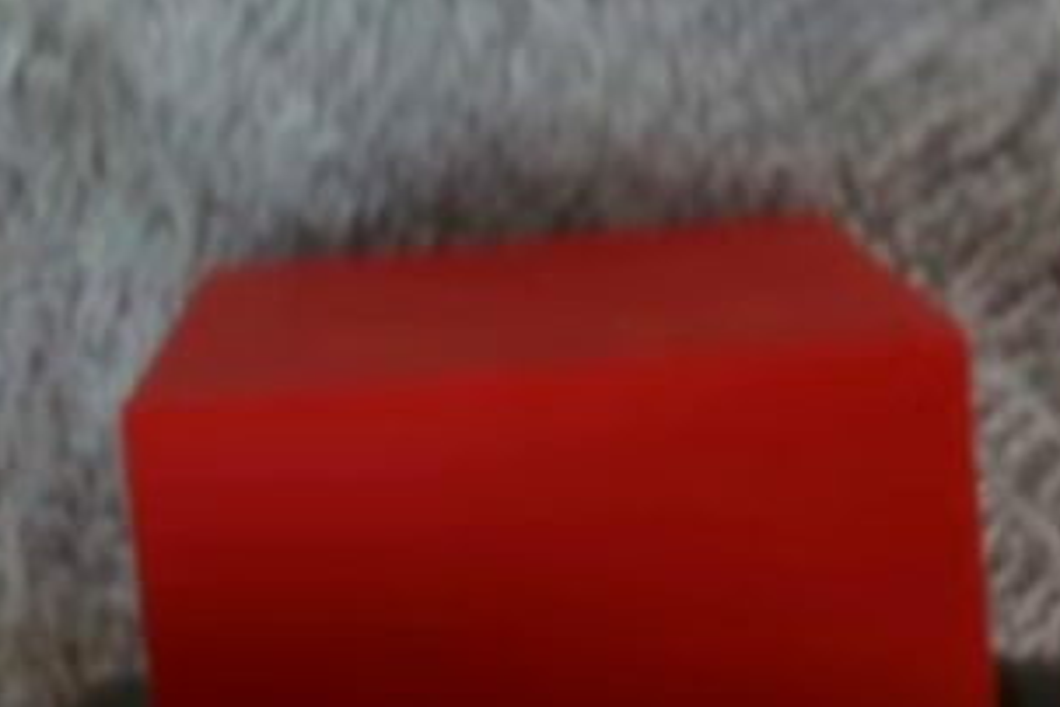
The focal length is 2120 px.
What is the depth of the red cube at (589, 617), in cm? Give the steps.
True span ~ 3.8 cm
Edges: (149, 651), (986, 588)
Apparent span = sqrt((986 - 149)**2 + (651 - 588)**2) = 839 px
Distance = focal length * true span / apparent span = 2120 * 3.8 / 839 = 9.6 cm
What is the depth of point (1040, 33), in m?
0.14
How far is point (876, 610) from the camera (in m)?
0.10
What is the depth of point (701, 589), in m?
0.10
